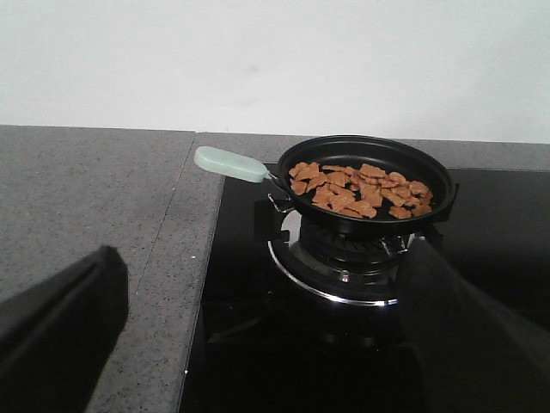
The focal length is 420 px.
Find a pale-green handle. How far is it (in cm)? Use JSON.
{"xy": [230, 164], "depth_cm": 35.9}
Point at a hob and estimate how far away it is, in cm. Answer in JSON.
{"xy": [249, 318], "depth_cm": 35.9}
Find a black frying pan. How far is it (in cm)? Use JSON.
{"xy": [369, 181], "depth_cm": 40.9}
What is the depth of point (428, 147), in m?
0.660
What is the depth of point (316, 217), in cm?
36.0
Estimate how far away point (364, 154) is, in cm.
47.5
